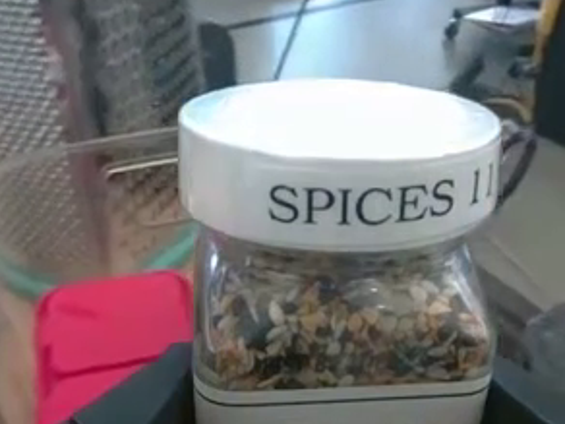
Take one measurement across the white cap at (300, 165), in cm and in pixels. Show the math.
Physical size ≈ 3.8 cm
Opposite edges: (180, 165), (496, 165)
Apparent size = 496 - 180 = 316 px
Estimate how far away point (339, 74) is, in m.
2.740
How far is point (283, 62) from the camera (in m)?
2.799
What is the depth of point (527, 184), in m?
2.087
